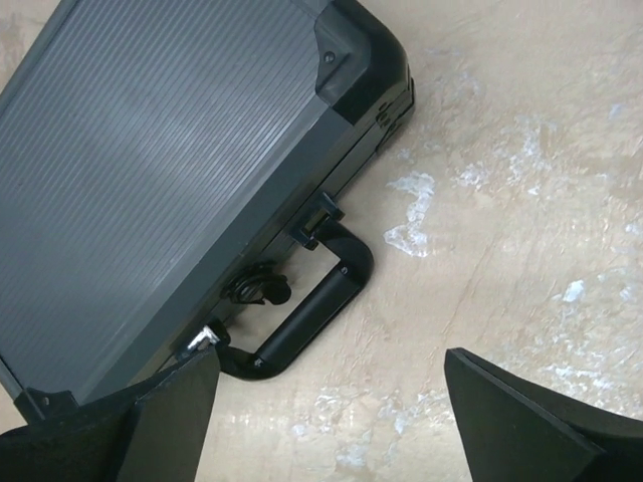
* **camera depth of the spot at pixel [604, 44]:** 27 cm.
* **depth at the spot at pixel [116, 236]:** 27 cm.
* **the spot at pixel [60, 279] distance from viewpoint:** 28 cm.
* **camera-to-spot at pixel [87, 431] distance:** 7 cm.
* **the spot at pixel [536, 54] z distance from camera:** 28 cm.
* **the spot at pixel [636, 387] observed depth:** 26 cm.
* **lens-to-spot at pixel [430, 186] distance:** 31 cm.
